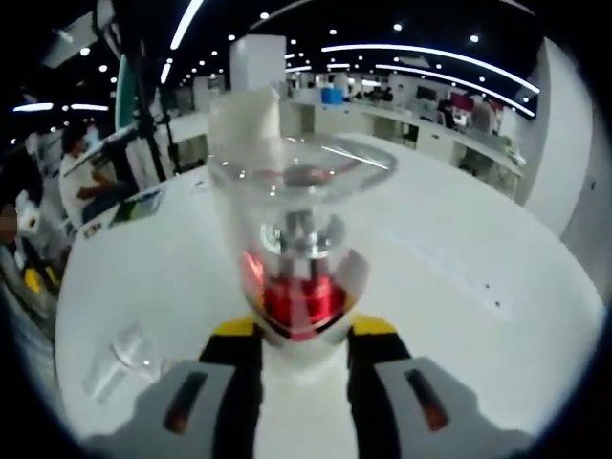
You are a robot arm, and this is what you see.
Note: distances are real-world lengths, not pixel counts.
[request] What is the Euclidean distance between the point at [366, 82] and the point at [293, 298]?
[reply] About 610.9 cm apart.
[request] What's the distance to the point at [384, 294] from the camera position?
[reply] Approximately 20.1 cm.
[request] What distance is the point at [206, 223] from the camera at?
[reply] About 30.0 cm from the camera.
[request] From where the camera stands, is the point at [401, 115] or the point at [366, 82] closer?
[reply] The point at [401, 115] is nearer the lens.
[request] For this image, is the camera closer to the point at [237, 107] or not, when compared with the point at [459, 136]? Yes or no?
[reply] Yes.
[request] So is the point at [293, 298] further from the camera than 3 cm, would you say? Yes or no?
[reply] Yes.
[request] how far is the point at [401, 115] from the point at [206, 223] in real life
[reply] ~286.7 cm
